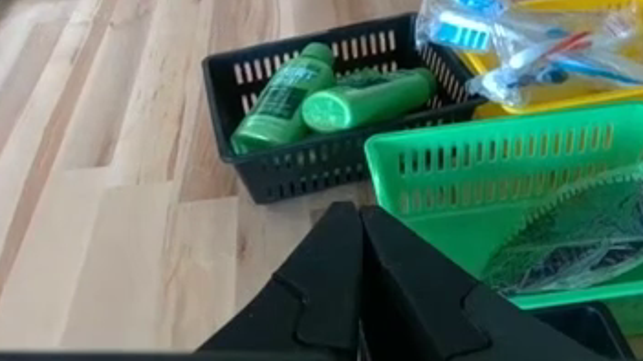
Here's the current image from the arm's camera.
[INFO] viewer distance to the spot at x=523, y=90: 31.9 cm
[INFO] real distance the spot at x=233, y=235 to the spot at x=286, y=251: 3.6 cm
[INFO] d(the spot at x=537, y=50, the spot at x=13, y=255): 32.8 cm
